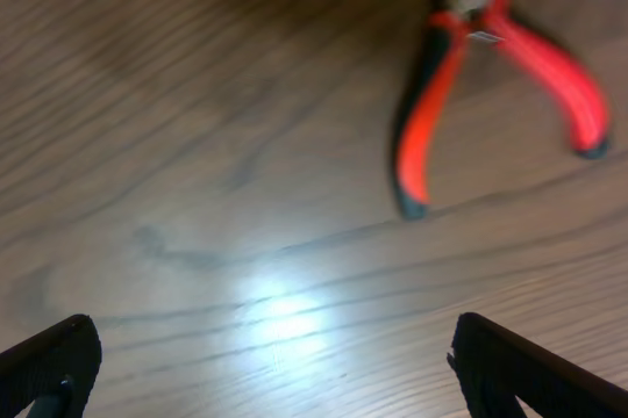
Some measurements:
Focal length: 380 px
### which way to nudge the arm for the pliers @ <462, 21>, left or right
Right, as far as I can tell.

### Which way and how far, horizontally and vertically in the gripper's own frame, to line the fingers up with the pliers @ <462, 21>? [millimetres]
Move the gripper 71mm to the right and 76mm up.

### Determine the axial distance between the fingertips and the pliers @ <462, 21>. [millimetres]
83mm.

